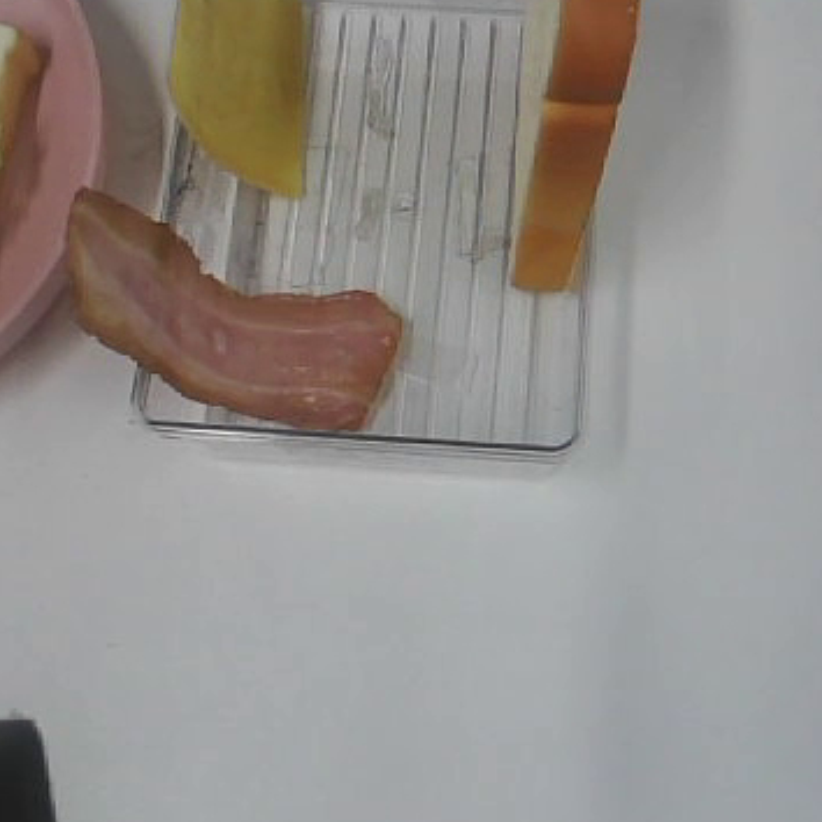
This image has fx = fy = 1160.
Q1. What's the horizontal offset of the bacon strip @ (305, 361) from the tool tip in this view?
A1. 0.051 m to the left.

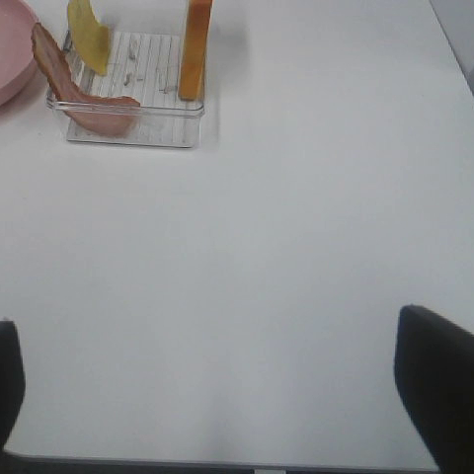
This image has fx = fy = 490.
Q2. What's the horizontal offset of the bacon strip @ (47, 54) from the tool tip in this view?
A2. 0.120 m to the left.

